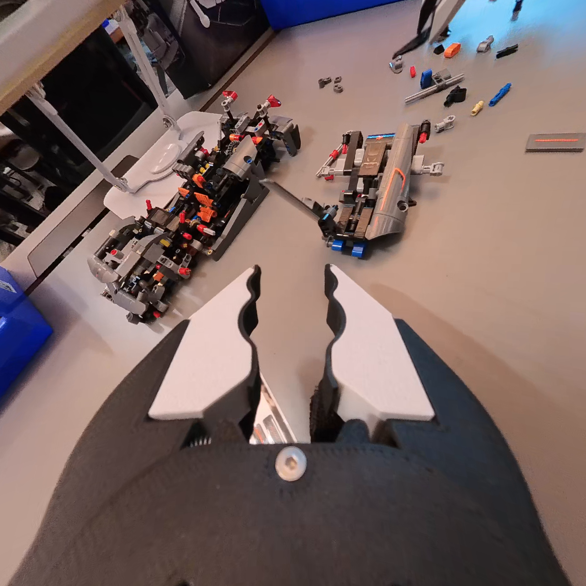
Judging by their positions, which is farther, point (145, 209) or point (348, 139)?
point (145, 209)

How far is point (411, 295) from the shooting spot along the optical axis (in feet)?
0.577

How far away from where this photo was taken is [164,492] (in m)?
0.045

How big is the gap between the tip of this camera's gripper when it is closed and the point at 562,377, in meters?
0.157

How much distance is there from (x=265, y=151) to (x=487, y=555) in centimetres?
32.3

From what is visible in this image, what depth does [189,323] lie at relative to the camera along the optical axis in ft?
0.297

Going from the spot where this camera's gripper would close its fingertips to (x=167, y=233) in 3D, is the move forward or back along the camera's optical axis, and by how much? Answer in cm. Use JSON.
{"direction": "forward", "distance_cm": 8.2}

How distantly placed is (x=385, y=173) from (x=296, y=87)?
0.269 meters

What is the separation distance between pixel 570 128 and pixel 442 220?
0.116 m

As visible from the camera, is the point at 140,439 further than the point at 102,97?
No

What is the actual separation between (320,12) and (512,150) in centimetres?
43.6

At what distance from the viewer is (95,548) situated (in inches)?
1.54

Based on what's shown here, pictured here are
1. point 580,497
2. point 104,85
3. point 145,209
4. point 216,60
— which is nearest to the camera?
point 580,497

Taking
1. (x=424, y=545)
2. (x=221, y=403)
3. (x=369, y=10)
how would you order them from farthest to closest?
(x=369, y=10), (x=221, y=403), (x=424, y=545)

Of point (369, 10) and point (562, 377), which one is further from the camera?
point (369, 10)

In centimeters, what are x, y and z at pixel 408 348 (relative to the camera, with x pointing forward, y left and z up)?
(8.0, -3.8, -1.8)

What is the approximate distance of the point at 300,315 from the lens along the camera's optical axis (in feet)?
0.656

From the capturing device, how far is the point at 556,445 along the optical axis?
12.1 centimetres

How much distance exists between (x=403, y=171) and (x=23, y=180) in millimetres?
4168

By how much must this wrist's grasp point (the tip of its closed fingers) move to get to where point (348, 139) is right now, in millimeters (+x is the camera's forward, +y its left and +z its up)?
(77, -52, 127)

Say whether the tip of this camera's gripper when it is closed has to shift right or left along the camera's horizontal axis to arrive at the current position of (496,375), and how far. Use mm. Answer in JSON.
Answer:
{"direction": "right", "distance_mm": 116}

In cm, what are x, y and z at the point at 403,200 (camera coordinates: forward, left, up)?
(18.7, -8.5, 7.1)

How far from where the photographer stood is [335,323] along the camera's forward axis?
104 mm

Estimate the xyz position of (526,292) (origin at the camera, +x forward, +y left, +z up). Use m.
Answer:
(0.153, -0.145, 0.000)

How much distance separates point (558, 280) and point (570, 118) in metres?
0.145

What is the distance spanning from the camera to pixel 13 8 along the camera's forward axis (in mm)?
206

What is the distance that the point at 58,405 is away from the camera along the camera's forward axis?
250mm
